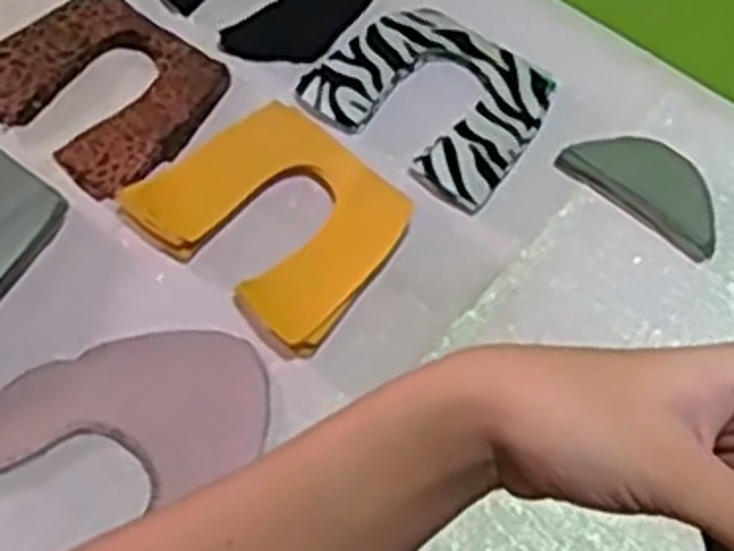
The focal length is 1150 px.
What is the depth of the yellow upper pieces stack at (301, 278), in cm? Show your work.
Endpoints: (125, 188), (316, 350)
Actual size ~ 15.8 cm
Size in pixels = sqrt((316 - 125)**2 + (350 - 188)**2) = 250 px
Depth = focal length * actual size / size in pixels = 1150 * 15.8 / 250 = 72.7 cm
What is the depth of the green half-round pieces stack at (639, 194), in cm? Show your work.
Endpoints: (563, 148), (714, 251)
Actual size ~ 12.2 cm
Size in pixels = sqrt((714 - 563)**2 + (251 - 148)**2) = 183 px
Depth = focal length * actual size / size in pixels = 1150 * 12.2 / 183 = 76.7 cm
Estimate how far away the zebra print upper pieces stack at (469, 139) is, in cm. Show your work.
Endpoints: (343, 38), (522, 157)
Actual size ~ 14.8 cm
Size in pixels = sqrt((522 - 343)**2 + (157 - 38)**2) = 215 px
Depth = focal length * actual size / size in pixels = 1150 * 14.8 / 215 = 79.2 cm
